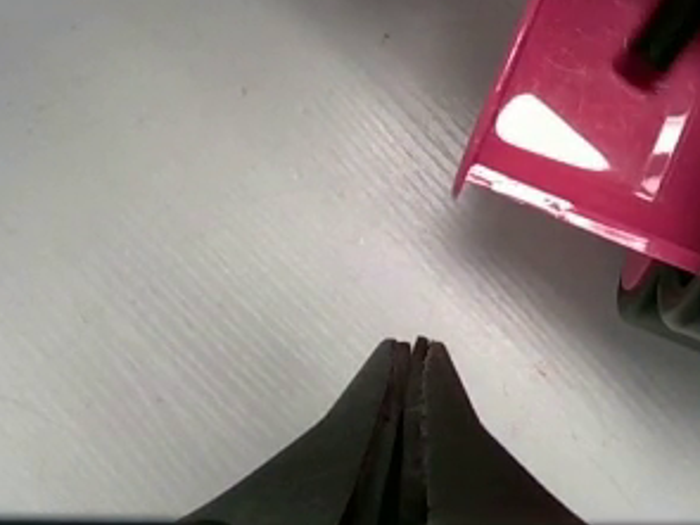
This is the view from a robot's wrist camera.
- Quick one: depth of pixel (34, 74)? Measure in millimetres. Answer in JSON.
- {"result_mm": 340}
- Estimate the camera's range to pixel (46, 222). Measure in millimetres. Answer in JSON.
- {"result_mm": 338}
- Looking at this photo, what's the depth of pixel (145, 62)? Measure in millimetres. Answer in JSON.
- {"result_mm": 336}
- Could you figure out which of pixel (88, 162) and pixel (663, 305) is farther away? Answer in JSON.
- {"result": "pixel (88, 162)"}
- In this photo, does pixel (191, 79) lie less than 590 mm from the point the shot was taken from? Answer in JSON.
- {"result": true}
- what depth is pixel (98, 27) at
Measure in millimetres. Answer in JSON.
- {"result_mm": 339}
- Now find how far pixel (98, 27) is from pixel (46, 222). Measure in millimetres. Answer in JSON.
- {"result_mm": 71}
